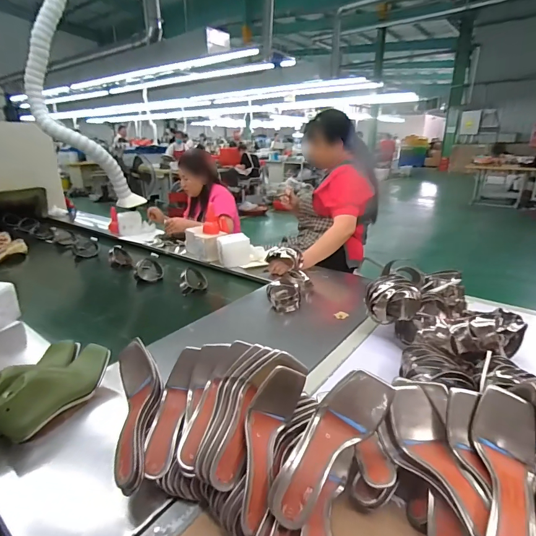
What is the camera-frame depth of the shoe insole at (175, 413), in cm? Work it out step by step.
Edges: (187, 347), (151, 479)
Physical size across the view ≈ 23.5 cm
Size in the image = √((187 - 151)² + (479 - 347)²) = 137 px
Focal length ≈ 350 px
Depth = focal length × physical size / size in the image = 350 × 23.5 / 137 = 60.0 cm
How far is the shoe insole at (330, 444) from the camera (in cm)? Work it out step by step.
Edges: (363, 371), (290, 530)
Physical size across the view ≈ 24.7 cm
Size in the image = √((363 - 290)² + (530 - 371)²) = 175 px
Depth = focal length × physical size / size in the image = 350 × 24.7 / 175 = 49.4 cm
